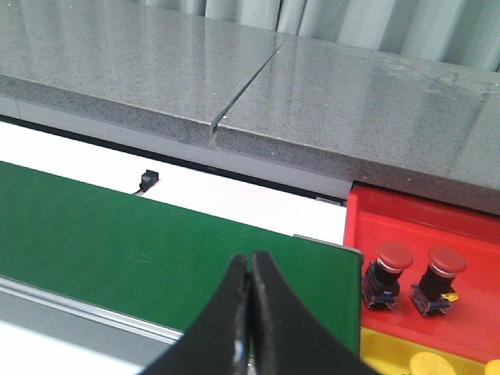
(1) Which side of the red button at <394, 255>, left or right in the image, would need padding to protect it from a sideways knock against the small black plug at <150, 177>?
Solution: left
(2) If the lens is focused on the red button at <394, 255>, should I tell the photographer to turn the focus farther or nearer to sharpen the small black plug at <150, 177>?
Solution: farther
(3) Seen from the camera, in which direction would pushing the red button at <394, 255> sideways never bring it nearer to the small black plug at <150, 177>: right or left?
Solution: right
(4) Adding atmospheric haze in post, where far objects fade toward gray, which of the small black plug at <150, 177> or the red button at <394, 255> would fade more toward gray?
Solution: the small black plug
